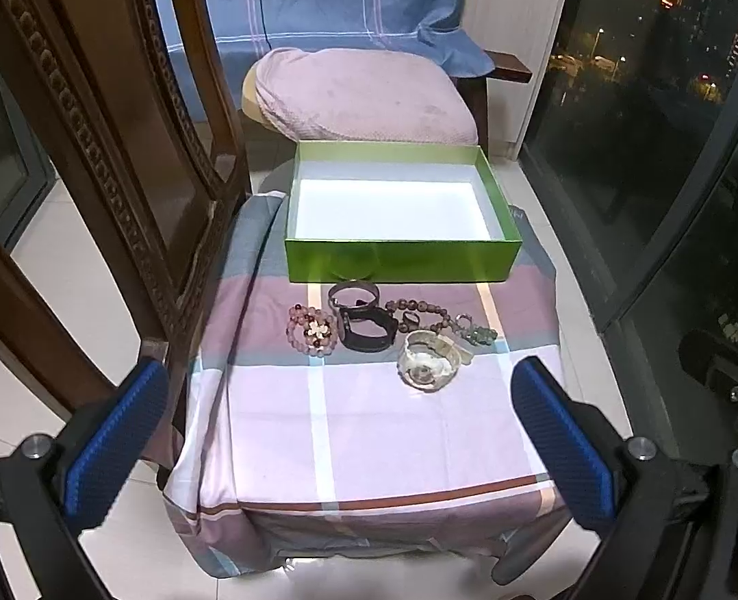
**Distance of the black watch at x=369, y=329 from the lens?**
Approx. 18.3 inches.

**I'm trying to tell which is farther from the camera, the pink cushion at x=365, y=99 or the empty green box at x=400, y=264.**
The pink cushion.

**Tell me the distance from the camera to pixel x=126, y=555.**
Approx. 22.7 inches.

**Camera-to-green charm at x=480, y=335 range?**
Approx. 18.4 inches.

**Tell me the distance from the viewpoint to the carved wooden chair at x=16, y=79.**
Approx. 5.6 inches.

